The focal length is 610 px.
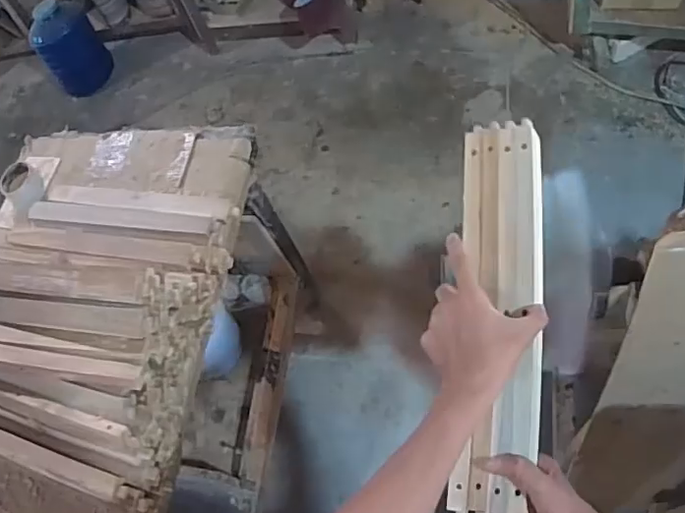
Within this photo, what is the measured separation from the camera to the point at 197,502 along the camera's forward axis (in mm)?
1227

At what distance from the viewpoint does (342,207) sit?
1847mm

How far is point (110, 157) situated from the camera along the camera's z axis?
1.145m

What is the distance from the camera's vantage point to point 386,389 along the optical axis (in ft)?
5.037

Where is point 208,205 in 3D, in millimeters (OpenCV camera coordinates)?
(-227, -85, 1012)

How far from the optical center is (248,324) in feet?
4.730

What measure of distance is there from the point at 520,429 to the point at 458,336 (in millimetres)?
128

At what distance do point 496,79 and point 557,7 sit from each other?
0.421 metres

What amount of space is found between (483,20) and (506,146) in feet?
5.433

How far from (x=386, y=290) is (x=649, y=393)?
3.095 ft

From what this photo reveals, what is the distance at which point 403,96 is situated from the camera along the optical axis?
2008 mm

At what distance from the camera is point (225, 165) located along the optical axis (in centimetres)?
106.2

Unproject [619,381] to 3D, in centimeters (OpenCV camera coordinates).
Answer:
(38.4, 17.9, 77.1)

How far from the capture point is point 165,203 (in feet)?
3.367

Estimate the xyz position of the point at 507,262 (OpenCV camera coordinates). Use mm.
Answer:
(172, 7, 617)

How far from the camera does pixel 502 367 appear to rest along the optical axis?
522 mm
